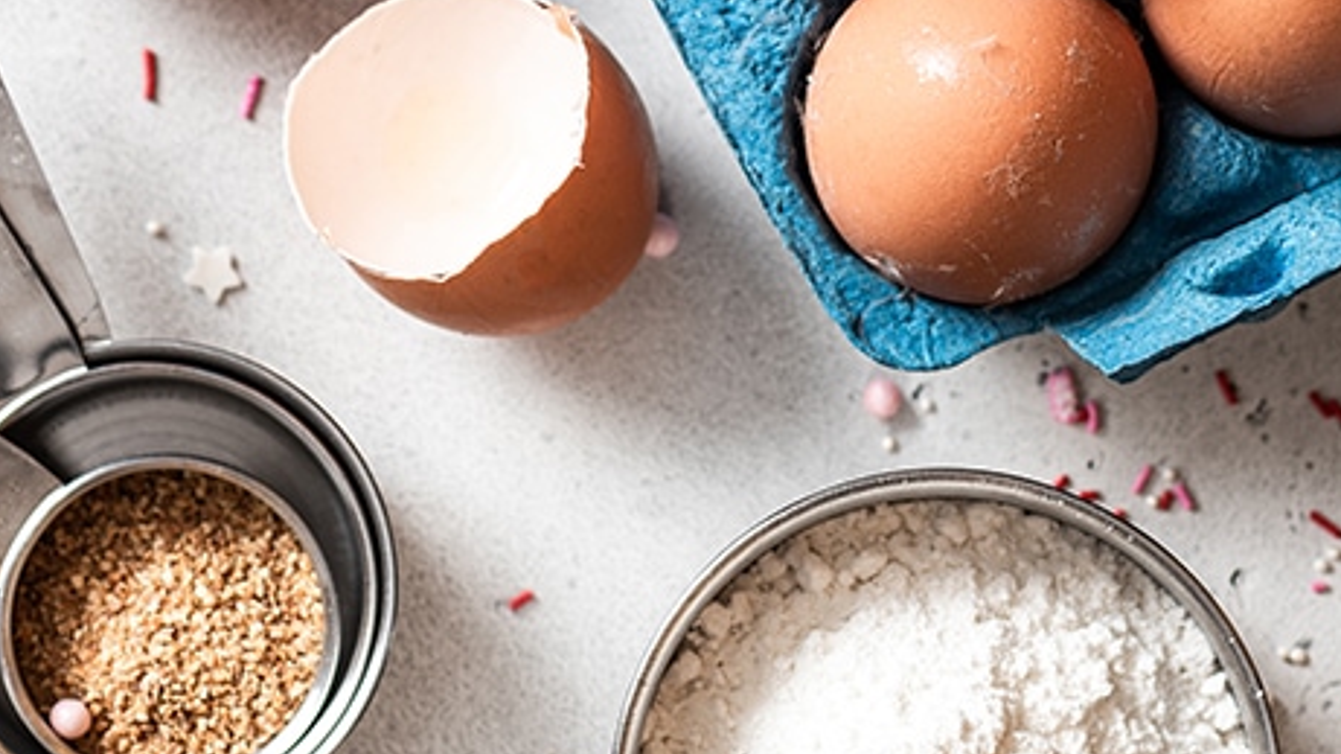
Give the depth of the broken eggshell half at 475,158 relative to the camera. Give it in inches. 17.3 inches.
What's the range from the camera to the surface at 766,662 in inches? 17.0 inches.
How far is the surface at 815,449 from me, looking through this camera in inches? 17.9 inches.
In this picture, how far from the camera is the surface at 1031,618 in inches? 16.8 inches.
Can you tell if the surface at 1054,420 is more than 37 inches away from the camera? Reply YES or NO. NO.
